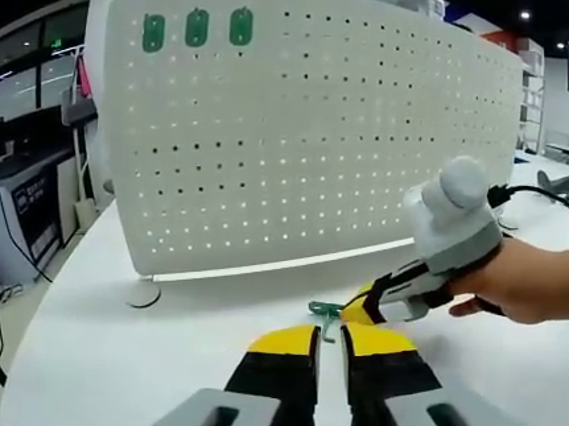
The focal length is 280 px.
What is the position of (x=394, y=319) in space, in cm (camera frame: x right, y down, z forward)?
(9.3, 9.7, 22.1)

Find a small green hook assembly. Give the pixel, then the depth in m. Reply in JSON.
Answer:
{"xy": [325, 310], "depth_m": 0.301}

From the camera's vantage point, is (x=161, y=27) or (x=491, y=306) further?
(x=161, y=27)

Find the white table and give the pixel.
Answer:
(94, 359)

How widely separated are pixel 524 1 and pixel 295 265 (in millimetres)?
4650

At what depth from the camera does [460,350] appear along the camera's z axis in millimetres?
223

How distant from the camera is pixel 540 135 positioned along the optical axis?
293.9 centimetres

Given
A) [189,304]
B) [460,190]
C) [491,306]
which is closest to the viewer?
[460,190]

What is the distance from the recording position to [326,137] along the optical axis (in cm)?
33.7

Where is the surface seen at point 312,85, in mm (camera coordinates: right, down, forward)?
(30, -152, 306)

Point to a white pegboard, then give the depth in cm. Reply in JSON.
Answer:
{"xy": [318, 121], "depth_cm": 32.6}

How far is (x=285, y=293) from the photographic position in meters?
0.343

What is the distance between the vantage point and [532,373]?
0.161 m

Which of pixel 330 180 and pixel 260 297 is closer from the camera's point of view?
pixel 260 297

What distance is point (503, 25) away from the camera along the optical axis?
263.6cm

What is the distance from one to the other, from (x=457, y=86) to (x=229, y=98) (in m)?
0.345

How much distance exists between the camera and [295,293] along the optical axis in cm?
34.2

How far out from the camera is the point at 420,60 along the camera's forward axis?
0.317 metres

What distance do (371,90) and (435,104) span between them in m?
0.115

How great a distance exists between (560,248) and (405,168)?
0.393 metres
